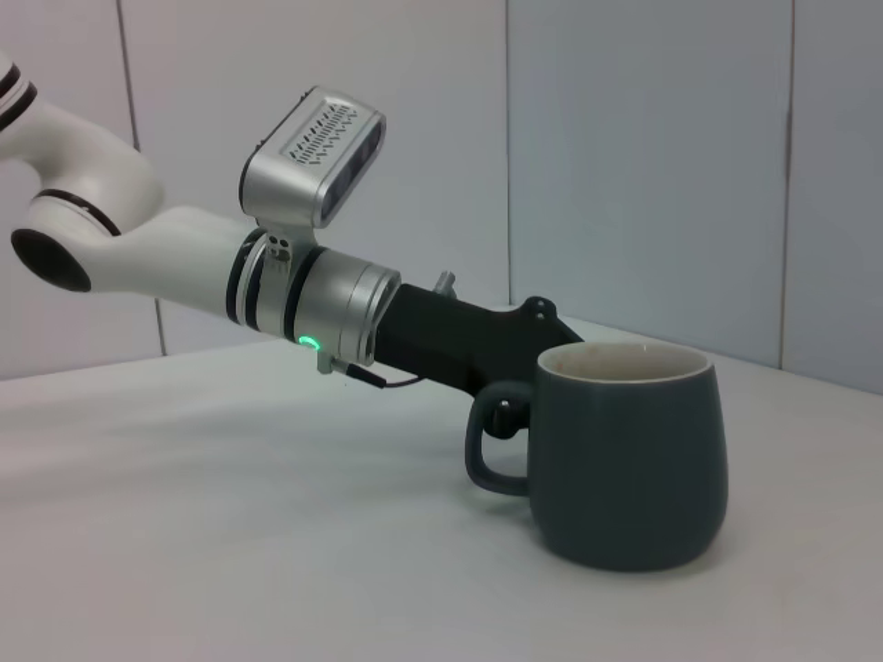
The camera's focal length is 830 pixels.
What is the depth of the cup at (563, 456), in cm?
40.2
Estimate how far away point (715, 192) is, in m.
0.70
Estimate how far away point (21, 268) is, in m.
0.75
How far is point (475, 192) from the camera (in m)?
0.93
